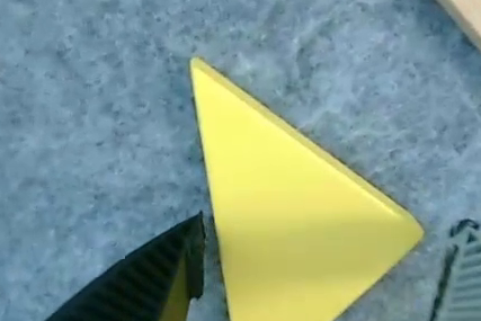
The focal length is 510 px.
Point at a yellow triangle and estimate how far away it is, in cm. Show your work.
Position in the image: (309, 234)
Opposite edges: (216, 228), (390, 200)
Size in the image = √((390 − 216)² + (228 − 200)²) = 176 px
Actual size ≈ 4.2 cm
Distance from the camera = focal length × actual size ÷ size in the image = 510 × 4.2 ÷ 176 = 12.2 cm
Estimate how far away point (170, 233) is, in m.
0.11
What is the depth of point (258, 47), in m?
0.11
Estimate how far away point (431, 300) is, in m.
0.14
